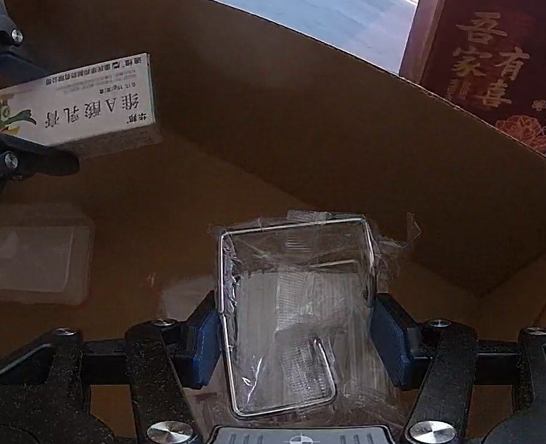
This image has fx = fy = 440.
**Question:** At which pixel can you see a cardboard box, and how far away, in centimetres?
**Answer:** (x=302, y=117), 19.1cm

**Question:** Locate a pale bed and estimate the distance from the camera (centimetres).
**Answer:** There isn't a pale bed in this view.

